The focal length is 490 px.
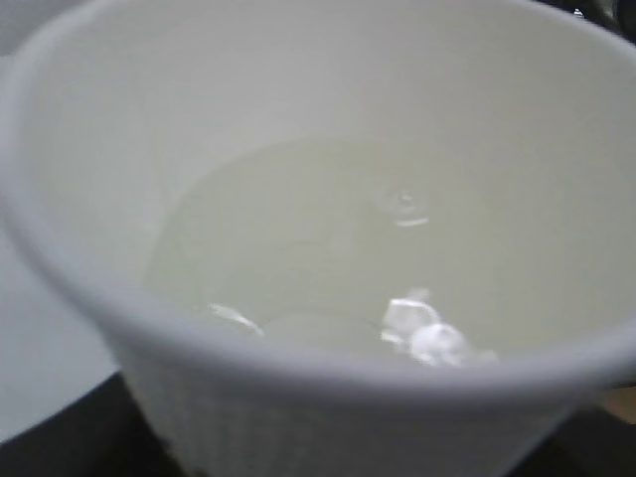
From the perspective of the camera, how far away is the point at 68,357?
262mm

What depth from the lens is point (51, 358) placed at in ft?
0.856

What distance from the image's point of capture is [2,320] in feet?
0.917

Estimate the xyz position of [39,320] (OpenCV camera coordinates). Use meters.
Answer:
(-0.157, 0.055, 0.279)

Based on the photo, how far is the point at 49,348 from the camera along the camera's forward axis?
0.869 ft

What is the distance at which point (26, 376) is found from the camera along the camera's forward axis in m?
0.253

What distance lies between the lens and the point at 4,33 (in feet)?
2.044

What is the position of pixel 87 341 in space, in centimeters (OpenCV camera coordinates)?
(-12.6, 6.5, 27.0)

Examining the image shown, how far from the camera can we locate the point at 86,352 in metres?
0.265

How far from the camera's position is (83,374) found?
256 mm

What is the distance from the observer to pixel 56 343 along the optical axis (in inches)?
10.54

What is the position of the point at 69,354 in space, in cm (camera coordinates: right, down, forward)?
(-13.3, 7.0, 26.3)
